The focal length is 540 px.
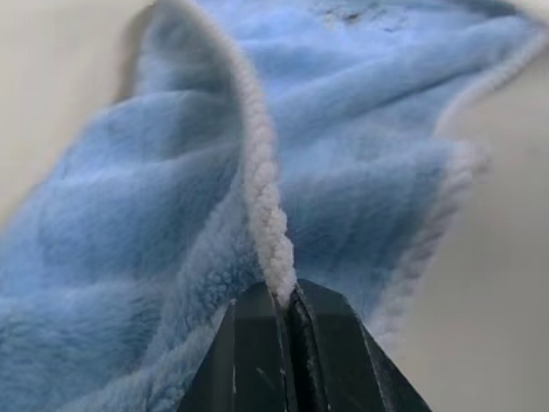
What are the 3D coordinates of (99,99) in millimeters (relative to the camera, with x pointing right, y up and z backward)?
(-75, 46, -233)

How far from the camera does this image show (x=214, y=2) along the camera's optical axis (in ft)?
0.956

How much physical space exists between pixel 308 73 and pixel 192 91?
0.064 meters

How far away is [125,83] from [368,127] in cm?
11.3

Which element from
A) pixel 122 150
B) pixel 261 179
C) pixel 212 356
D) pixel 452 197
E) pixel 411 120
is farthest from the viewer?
pixel 411 120

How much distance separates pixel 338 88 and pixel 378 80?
0.021 meters

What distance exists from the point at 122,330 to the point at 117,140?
0.259 ft

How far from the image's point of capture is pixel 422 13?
308 mm

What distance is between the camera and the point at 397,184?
124 mm

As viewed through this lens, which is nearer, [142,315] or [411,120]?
[142,315]

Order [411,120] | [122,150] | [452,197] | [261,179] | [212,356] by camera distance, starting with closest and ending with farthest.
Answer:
[212,356], [261,179], [452,197], [122,150], [411,120]

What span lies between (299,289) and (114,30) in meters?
0.252

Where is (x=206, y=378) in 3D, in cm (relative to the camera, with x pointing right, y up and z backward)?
(-0.8, -2.2, -6.6)

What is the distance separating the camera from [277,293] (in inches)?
3.33

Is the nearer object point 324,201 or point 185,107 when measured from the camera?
point 324,201

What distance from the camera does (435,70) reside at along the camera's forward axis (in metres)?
0.244

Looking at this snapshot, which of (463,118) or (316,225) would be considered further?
(463,118)

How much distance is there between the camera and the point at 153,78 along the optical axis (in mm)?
219

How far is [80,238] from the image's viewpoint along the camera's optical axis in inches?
5.10

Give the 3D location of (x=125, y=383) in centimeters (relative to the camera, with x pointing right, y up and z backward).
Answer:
(-2.6, -3.2, -9.3)

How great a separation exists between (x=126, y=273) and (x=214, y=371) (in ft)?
0.211

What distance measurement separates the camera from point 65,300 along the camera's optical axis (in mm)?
112

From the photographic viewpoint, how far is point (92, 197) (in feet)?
0.456
